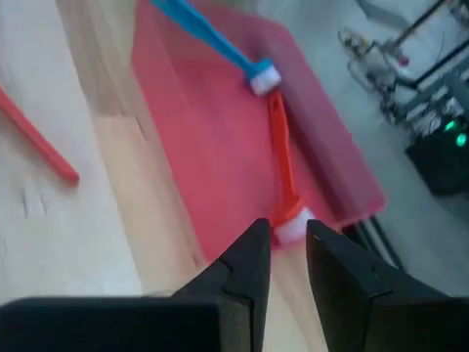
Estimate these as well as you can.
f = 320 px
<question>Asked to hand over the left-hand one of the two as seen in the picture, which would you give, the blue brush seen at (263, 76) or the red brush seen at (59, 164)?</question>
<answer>the red brush</answer>
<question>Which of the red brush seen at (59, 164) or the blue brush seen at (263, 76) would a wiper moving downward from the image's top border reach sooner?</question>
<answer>the blue brush</answer>
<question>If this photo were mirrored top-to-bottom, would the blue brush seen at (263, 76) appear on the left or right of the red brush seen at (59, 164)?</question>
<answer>right</answer>
